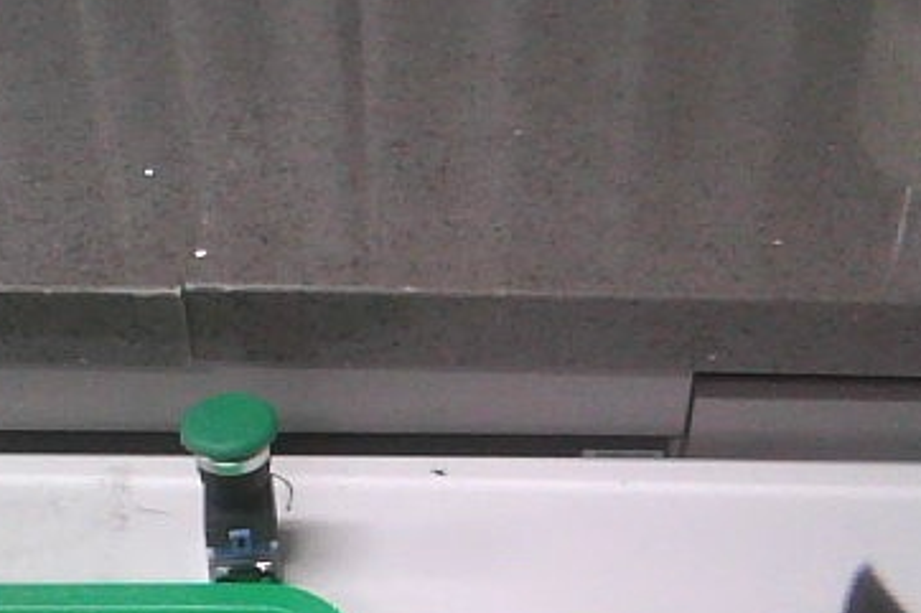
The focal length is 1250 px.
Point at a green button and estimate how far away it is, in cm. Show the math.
Position in the image: (227, 426)
Edge pixels: (181, 427), (276, 427)
Size in pixels = 276 - 181 = 95 px
Physical size ≈ 3.6 cm
Distance from the camera = focal length * physical size / size in pixels = 1250 * 3.6 / 95 = 47.4 cm
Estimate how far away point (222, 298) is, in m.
0.54
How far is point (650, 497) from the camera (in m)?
0.57
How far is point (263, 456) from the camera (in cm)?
49.3
